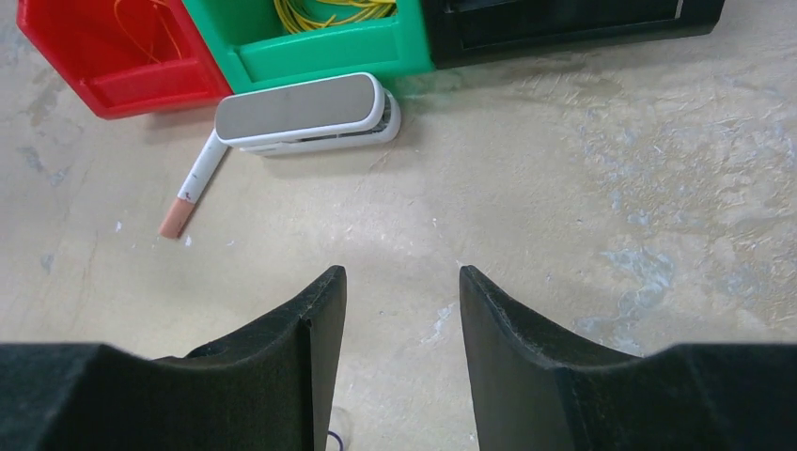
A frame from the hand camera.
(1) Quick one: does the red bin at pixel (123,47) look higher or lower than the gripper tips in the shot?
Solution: higher
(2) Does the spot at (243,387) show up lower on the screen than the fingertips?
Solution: yes
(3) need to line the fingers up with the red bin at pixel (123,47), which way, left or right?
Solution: left
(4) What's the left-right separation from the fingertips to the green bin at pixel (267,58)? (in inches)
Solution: 2.9 to the left
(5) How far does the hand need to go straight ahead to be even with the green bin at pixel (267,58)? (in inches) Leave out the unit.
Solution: 5.1
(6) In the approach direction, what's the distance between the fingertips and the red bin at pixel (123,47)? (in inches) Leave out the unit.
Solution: 7.8
